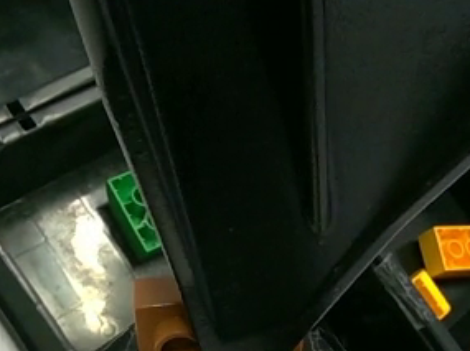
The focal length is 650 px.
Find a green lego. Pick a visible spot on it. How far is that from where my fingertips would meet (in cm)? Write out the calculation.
Where the fingertips would meet: at (223, 345), depth ≈ 14.9 cm
Green lego: at (132, 218), depth ≈ 37.7 cm
Forward = object depth - fingertip depth = 37.7 - 14.9 = 22.8 cm
Right of the fingertips ≈ -6.1 cm
Down from the fingertips ≈ -4.6 cm
Distance = sqrt(forward^2 + right^2 + down^2) = sqrt(22.8^2 + (-6.1)^2 + (-4.6)^2) = 24.0 cm
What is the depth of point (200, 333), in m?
0.109
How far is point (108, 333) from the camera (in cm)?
36.5
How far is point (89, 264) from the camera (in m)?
0.373
